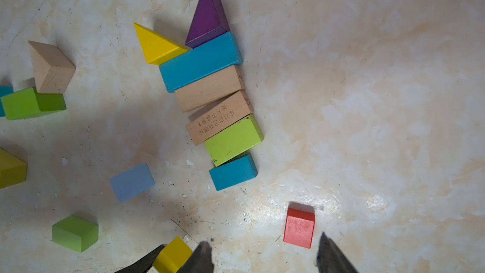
Distance from the end of the fingers to the green block located at column 26, row 103, please. [centimetres] Format: JSON

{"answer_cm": 35.5}

Distance from the end of the fingers to the teal block located at column 217, row 54, please. [centimetres] Format: JSON

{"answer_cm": 18.5}

Distance from the end of the fingers to the red block located at column 300, row 220, please. [centimetres] Format: JSON

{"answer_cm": 13.8}

